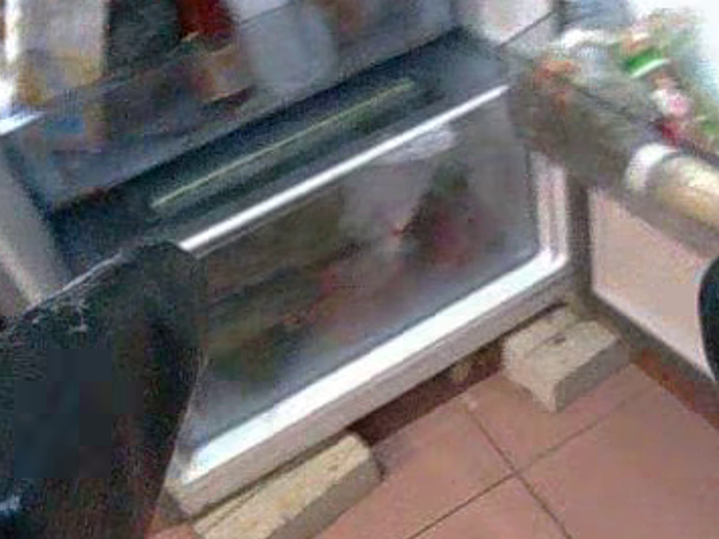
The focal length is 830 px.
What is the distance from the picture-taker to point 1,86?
2.468 feet

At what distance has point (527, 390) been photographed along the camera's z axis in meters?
1.017

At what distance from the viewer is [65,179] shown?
793mm

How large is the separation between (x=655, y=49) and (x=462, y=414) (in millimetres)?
541

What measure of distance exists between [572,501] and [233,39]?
1.978ft

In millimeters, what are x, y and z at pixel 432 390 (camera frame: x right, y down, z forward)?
(92, 150, 1046)

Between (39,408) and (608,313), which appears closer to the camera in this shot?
(39,408)

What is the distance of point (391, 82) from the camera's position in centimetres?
86.9

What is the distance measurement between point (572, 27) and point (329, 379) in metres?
0.475

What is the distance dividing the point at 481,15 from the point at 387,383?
0.416 metres

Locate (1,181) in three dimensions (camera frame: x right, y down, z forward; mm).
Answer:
(-298, -74, 711)

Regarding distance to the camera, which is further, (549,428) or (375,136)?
(549,428)

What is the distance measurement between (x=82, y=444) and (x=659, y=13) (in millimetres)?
646

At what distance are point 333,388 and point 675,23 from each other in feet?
1.721

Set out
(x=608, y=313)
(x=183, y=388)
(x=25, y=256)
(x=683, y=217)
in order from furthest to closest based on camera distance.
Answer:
1. (x=608, y=313)
2. (x=25, y=256)
3. (x=683, y=217)
4. (x=183, y=388)

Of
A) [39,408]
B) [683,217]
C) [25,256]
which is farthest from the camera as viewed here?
[25,256]

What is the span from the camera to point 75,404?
0.068 m

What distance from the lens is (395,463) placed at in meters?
0.992

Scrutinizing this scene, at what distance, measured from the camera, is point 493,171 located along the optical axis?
0.876 m

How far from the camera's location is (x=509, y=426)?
992mm

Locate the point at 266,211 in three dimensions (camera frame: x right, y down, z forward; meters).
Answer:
(-0.084, -0.053, 0.764)

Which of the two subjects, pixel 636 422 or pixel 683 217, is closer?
pixel 683 217

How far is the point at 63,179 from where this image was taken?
0.792m
